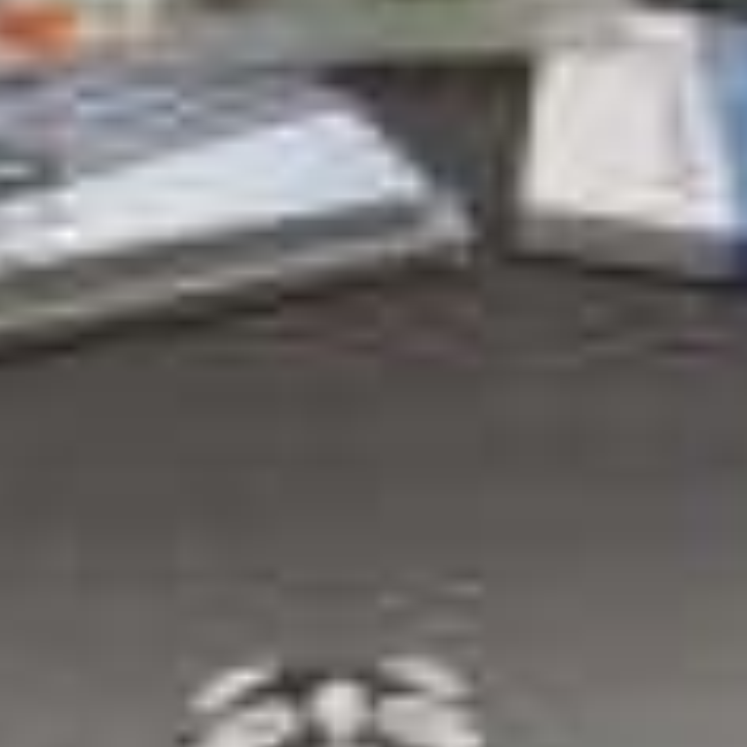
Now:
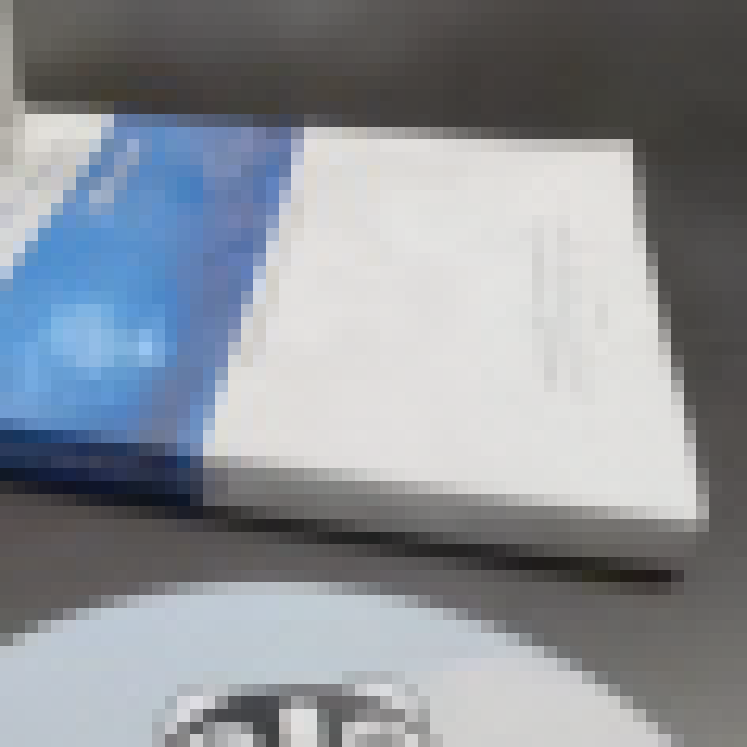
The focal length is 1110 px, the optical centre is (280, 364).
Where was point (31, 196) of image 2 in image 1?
[676, 74]
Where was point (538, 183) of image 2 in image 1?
out of view
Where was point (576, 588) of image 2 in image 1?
out of view
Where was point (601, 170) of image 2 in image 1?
out of view
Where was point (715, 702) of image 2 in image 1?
out of view
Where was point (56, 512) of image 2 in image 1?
out of view
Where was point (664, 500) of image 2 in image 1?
out of view
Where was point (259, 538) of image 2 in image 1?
out of view
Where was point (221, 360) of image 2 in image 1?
out of view
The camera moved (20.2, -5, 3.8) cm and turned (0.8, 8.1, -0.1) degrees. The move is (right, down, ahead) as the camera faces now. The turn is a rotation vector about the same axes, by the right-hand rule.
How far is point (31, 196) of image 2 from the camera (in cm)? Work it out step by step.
In image 1: (676, 74)
Lens distortion: too large to triangulate
Depth by eye: about 42.2 cm
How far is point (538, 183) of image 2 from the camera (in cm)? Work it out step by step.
In image 1: out of view, so can't triangulate
Depth by eye: about 45.0 cm
